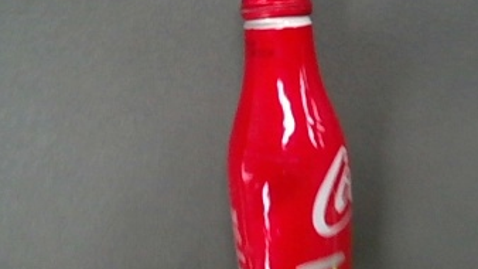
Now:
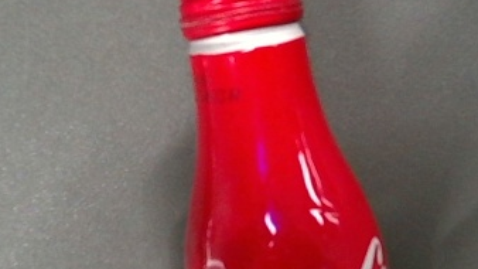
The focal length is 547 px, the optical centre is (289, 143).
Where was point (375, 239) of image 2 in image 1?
[343, 147]
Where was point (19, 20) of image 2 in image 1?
[129, 0]
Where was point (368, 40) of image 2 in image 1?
[349, 31]
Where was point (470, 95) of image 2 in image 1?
[410, 72]
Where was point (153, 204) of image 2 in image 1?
[202, 127]
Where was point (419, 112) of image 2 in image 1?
[378, 80]
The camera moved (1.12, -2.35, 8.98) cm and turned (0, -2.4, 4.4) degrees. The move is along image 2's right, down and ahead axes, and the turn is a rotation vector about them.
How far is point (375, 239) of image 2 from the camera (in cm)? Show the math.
In image 1: (343, 147)
Lens distortion: small
Without the rotation = (343, 147) rotated by (0, 2.4, -4.4) degrees = (366, 142)
Parallax in y = 142 - 239 = -97 px
Pixels from centre = 142 - 143 = -1 px
Depth = (focal length * move down - pixels from centre * move ahead) / parallax = (547 * (-2.35) - (-1) * 8.98) / (-97) = (-1285.45 - (-8.98)) / (-97) = -1276.47 / (-97) = 13.2 cm
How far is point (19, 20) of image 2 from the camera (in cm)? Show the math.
In image 1: (129, 0)
Lens distortion: small
Without the rotation = (129, 0) rotated by (0, 2.4, -4.4) degrees = (143, 13)
Parallax in x = 143 - 19 = 124 px
Pixels from centre = 143 - 289 = -146 px
Depth = (focal length * move right - pixels from centre * move ahead) / parallax = (547 * 1.12 - (-146) * 8.98) / 124 = (612.64 - (-1311.08)) / 124 = 1923.72 / 124 = 15.5 cm
